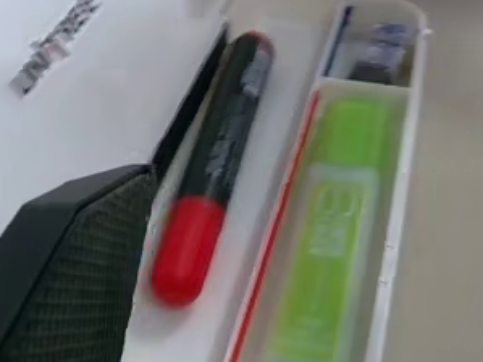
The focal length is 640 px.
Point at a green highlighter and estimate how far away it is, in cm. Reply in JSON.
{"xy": [306, 357], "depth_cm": 17.5}
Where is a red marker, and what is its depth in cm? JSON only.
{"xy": [191, 235], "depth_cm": 19.5}
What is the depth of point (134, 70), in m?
0.231
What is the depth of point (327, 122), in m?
0.235
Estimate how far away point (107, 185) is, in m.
0.087
